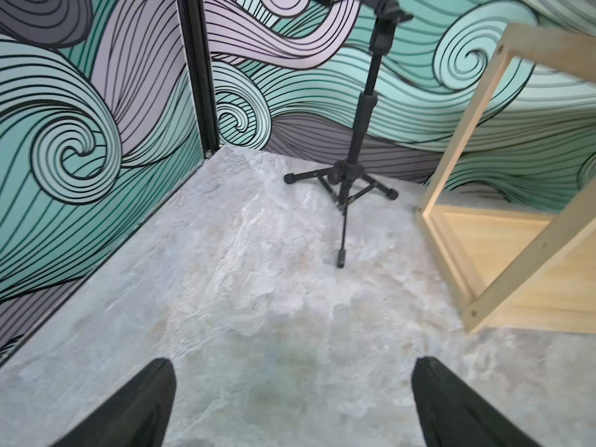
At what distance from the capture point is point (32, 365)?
20.8cm

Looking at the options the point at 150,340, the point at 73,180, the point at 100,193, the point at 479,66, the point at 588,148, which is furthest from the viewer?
the point at 588,148

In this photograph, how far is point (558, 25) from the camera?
34.1 cm

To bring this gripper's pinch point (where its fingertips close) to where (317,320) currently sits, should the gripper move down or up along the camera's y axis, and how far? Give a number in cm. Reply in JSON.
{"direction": "down", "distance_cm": 4.3}

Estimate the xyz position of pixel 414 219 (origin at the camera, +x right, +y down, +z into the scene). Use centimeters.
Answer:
(17.9, -0.5, 39.1)

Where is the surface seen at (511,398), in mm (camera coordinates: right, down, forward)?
(190, 146, 223)

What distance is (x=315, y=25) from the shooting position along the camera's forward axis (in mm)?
398

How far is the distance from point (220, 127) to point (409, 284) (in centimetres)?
45.3

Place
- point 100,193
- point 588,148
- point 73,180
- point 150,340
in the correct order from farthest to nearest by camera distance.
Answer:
point 588,148, point 100,193, point 73,180, point 150,340

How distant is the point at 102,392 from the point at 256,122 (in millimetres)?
448

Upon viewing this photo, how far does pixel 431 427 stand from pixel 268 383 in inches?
6.41

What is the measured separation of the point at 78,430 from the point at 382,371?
0.229 metres

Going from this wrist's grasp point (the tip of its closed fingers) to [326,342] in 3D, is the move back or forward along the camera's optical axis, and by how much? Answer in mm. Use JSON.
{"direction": "forward", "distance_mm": 150}

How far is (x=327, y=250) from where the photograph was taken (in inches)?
13.02

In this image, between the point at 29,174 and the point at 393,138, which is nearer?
the point at 29,174

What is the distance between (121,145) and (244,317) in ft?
0.940

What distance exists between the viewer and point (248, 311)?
260 mm

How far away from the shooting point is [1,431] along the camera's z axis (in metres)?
0.177

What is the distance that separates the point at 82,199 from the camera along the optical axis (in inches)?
12.07

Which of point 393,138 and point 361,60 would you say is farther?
point 393,138

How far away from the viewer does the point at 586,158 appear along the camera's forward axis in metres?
0.415

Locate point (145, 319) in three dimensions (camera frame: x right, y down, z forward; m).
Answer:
(-0.151, 0.089, 0.245)

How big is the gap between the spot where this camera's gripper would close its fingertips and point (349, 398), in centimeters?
15.4

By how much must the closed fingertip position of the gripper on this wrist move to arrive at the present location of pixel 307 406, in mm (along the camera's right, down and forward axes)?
(9, 90, 110)

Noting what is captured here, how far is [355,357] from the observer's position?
0.237 m

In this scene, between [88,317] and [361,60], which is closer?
[88,317]

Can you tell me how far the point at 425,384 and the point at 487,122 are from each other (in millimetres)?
474
